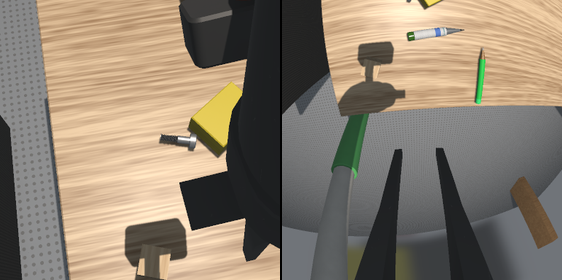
- What's the z-distance of the marker near (431, 33) from the camera? Answer in a sentence.
- Its depth is about 25 cm.
- how far away is the cube near (371, 66) from the camera in this shot
Tell me briefly.
- 26 cm from the camera.
- What is the distance between the camera and pixel (514, 17)? Answer in a sentence.
- Its depth is about 24 cm.
